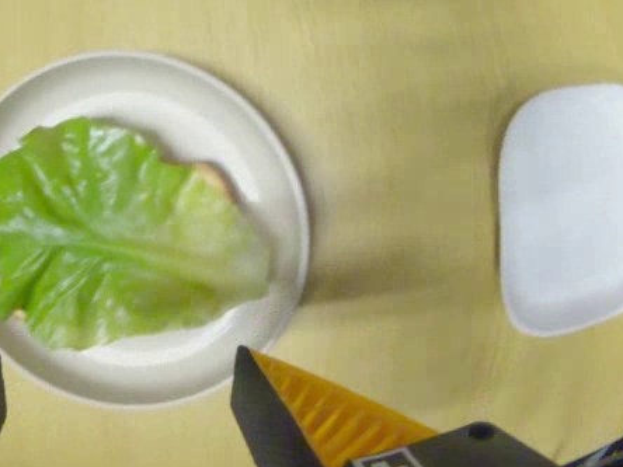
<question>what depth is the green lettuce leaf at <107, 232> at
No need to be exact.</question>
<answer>0.22 m.</answer>
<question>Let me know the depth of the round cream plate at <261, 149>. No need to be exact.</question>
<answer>0.22 m.</answer>
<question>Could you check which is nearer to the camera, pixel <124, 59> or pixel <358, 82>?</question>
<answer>Pixel <124, 59>.</answer>
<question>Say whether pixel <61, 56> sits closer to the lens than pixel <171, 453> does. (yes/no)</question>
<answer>Yes.</answer>
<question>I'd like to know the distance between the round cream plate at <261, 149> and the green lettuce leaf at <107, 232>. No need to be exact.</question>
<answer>0.09 m.</answer>
